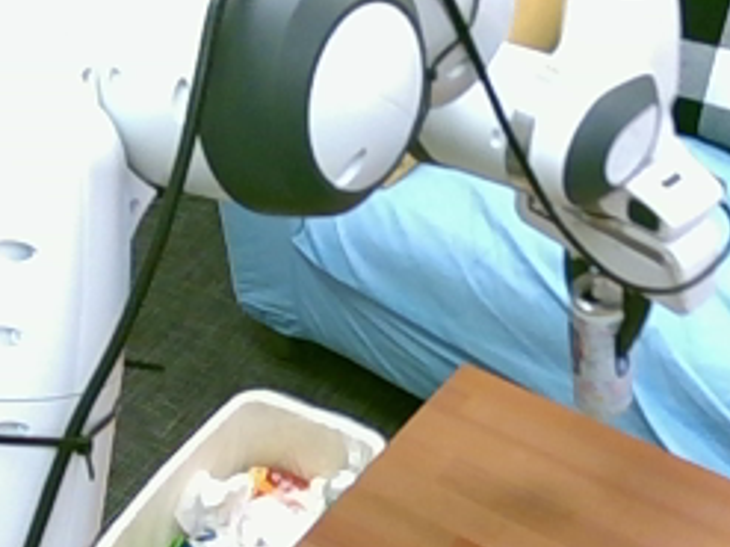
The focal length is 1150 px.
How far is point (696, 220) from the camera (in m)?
0.89
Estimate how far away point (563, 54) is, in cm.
78.3
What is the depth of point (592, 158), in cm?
77.3
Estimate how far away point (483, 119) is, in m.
0.79
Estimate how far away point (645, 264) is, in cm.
93.4
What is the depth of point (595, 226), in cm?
95.9
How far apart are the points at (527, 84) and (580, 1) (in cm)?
7.2
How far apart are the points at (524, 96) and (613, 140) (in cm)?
6.7
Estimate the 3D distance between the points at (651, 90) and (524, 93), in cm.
9.0
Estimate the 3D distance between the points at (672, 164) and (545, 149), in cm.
15.8
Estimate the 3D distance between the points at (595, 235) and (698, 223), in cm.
10.0
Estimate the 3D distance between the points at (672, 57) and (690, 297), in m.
0.19
